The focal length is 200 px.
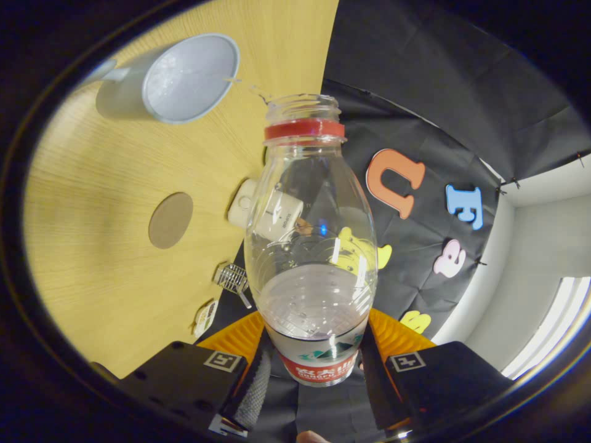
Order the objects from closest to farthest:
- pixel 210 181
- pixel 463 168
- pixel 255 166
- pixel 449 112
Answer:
1. pixel 210 181
2. pixel 255 166
3. pixel 449 112
4. pixel 463 168

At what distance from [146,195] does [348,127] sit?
2.899ft

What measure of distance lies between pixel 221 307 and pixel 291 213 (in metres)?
0.899

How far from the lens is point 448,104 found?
651 millimetres

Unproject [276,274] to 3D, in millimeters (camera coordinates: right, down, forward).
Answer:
(-8, 25, 79)

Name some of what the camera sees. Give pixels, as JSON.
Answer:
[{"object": "table", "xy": [90, 247]}]

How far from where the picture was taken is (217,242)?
52.2cm

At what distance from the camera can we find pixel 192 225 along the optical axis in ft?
1.237

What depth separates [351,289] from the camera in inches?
3.05

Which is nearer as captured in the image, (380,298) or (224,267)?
(224,267)

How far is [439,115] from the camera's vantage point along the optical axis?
0.764 meters

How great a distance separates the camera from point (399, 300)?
88.6 centimetres

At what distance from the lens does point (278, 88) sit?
1.339 ft

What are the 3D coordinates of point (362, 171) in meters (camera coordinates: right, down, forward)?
(0.293, -0.257, 0.842)

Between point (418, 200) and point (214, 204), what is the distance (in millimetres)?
932

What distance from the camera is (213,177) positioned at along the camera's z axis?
15.27 inches

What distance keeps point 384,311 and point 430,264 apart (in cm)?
38.7

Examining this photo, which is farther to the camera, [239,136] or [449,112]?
[449,112]
